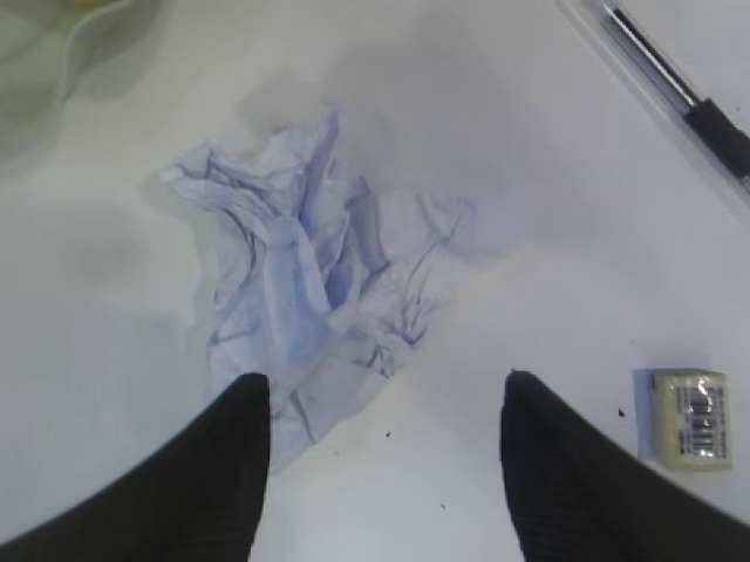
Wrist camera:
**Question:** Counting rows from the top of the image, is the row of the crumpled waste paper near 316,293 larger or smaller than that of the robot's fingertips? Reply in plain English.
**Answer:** The row number is smaller for the crumpled waste paper near 316,293.

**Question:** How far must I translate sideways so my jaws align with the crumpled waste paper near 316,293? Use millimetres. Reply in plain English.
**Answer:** For the fingers to line up with the crumpled waste paper near 316,293, the hand should shift 19 millimetres left.

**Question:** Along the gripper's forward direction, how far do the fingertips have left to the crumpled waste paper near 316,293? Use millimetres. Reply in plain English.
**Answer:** In the pointing direction, the distance still to close between the jaws and the crumpled waste paper near 316,293 is 44 millimetres.

